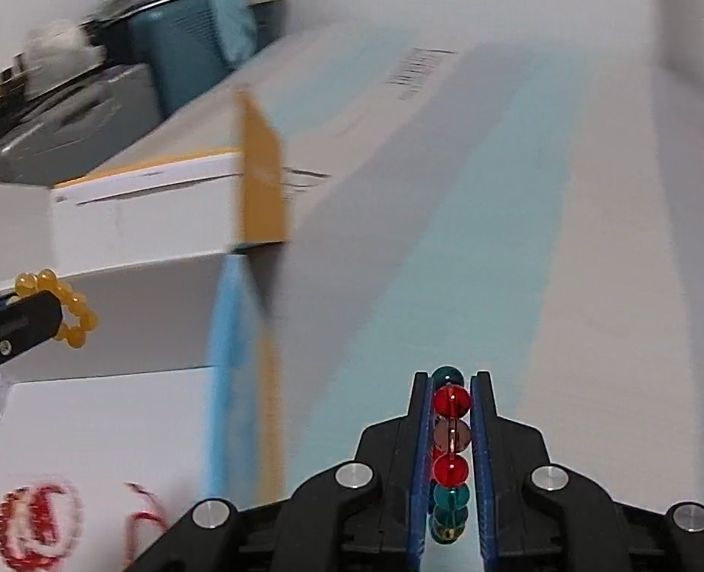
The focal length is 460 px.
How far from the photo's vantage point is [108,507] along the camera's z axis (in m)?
0.30

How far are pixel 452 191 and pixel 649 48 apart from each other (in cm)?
81.3

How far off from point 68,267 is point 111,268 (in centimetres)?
30.8

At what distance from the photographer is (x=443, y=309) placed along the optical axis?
421 mm

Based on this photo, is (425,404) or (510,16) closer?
(425,404)

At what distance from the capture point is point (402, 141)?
2.346ft

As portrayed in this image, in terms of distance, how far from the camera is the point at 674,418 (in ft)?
0.94

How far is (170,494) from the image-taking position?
1.023ft

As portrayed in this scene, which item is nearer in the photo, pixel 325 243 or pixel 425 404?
pixel 425 404

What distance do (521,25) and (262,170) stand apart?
95.6cm

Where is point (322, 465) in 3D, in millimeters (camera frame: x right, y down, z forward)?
(-26, 131, 320)

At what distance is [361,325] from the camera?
41.7 cm

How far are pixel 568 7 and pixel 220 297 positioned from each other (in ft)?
3.66

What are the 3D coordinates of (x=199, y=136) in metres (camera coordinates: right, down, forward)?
(-0.311, -0.284, 0.837)

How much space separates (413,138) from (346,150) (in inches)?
4.38

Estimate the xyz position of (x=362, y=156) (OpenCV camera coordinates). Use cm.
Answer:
(1.2, -19.9, 69.2)

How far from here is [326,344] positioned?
1.333ft

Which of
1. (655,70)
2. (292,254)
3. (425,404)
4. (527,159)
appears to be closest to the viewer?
(425,404)

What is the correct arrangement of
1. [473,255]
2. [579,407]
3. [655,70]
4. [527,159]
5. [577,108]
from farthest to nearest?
[655,70], [577,108], [527,159], [473,255], [579,407]

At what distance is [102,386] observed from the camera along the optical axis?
1.286ft

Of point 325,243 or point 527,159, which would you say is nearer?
point 325,243

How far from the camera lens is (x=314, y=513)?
0.07 m

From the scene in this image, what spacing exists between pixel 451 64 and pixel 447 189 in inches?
20.81
